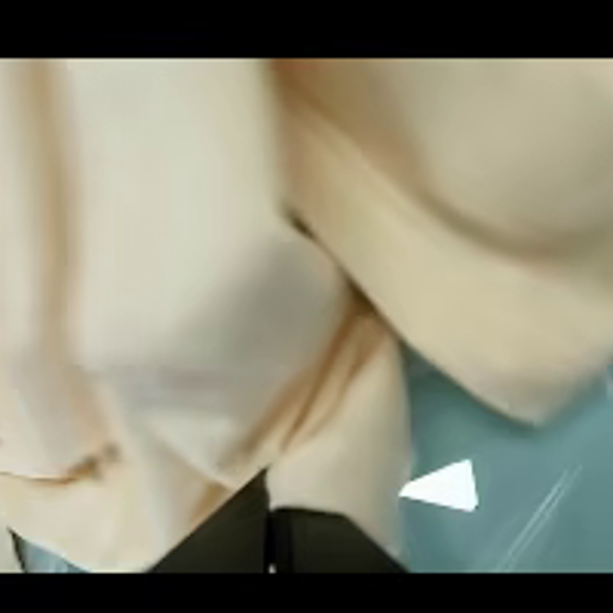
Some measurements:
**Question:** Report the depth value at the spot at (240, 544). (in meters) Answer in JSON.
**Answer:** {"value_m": 0.140}

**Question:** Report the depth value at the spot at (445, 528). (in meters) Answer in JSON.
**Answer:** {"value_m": 0.216}

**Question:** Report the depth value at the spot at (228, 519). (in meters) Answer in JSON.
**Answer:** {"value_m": 0.153}

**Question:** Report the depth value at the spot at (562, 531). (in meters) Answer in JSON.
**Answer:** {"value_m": 0.193}

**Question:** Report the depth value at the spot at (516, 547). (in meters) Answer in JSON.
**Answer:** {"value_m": 0.203}

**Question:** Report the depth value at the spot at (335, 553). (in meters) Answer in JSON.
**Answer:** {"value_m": 0.136}

